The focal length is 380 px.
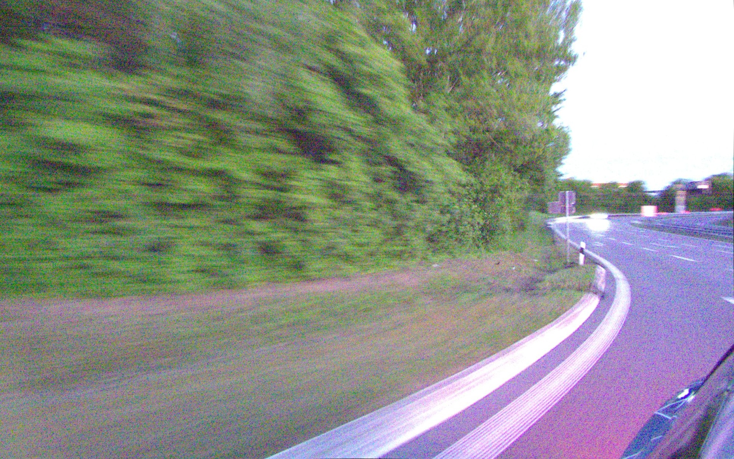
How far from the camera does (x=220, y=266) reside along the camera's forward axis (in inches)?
272

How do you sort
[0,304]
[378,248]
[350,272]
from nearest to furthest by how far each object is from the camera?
1. [0,304]
2. [350,272]
3. [378,248]

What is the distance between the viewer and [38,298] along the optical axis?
5311 millimetres

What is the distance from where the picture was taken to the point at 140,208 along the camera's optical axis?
5688mm

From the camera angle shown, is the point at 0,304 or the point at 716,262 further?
the point at 716,262

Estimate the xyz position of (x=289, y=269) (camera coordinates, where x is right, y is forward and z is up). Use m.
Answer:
(-1.46, 7.68, -0.86)

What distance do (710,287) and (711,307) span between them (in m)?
3.07

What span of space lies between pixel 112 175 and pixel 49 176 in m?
0.87

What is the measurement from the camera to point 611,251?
21204 millimetres

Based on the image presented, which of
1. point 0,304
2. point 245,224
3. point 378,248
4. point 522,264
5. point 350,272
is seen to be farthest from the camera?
point 522,264

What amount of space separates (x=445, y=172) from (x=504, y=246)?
28.6 feet

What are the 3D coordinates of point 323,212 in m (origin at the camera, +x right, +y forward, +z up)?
(-0.83, 8.05, 0.26)

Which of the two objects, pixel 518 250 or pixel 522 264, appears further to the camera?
pixel 518 250

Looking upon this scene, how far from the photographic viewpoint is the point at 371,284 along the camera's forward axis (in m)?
8.34

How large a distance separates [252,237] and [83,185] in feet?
8.69

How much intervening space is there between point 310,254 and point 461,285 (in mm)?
4032

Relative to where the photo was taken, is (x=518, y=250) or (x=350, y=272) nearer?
(x=350, y=272)

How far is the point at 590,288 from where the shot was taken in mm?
9441

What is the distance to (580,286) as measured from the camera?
9600mm

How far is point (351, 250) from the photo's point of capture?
28.2 ft

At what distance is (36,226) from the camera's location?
19.2 feet

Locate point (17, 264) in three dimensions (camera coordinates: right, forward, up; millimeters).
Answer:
(-4485, 4935, -490)

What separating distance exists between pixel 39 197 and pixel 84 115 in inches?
54.7
